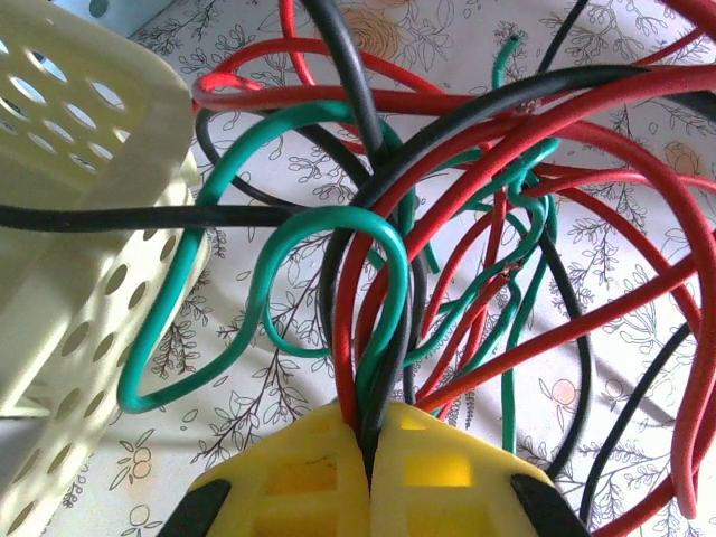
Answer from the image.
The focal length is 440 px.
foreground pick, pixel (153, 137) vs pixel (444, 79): pixel (153, 137)
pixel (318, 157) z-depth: 17.7 centimetres
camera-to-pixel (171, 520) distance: 5.6 centimetres
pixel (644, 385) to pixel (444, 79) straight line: 15.2 centimetres
